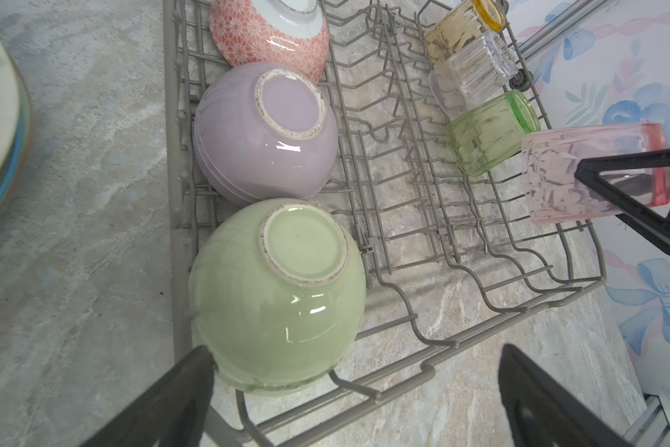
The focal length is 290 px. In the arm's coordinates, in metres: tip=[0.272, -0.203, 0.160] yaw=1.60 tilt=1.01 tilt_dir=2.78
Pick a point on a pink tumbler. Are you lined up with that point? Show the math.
Pink tumbler: pixel (550, 176)
Where the gripper would land if lowered straight down: (281, 353)
Gap right in the image ≈ 0.210 m
Gap up in the image ≈ 0.125 m
Image right, in the arm's axes = (cos(yaw), sin(yaw)) = (cos(1.60), sin(1.60)) = (-0.029, 1.000)
Image up, in the arm's axes = (-sin(yaw), cos(yaw)) = (-1.000, -0.029)
Move = gap right · image right + gap up · image up = 0.210 · (-0.029, 1.000) + 0.125 · (-1.000, -0.029) = (-0.131, 0.206) m
New position = tip + move = (0.272, -0.203) + (-0.131, 0.206) = (0.141, 0.003) m
Length of the move = √((-0.131)² + 0.206²) = 0.244 m
Lined up (within 0.02 m)? 0.244 ≥ 0.02, so no
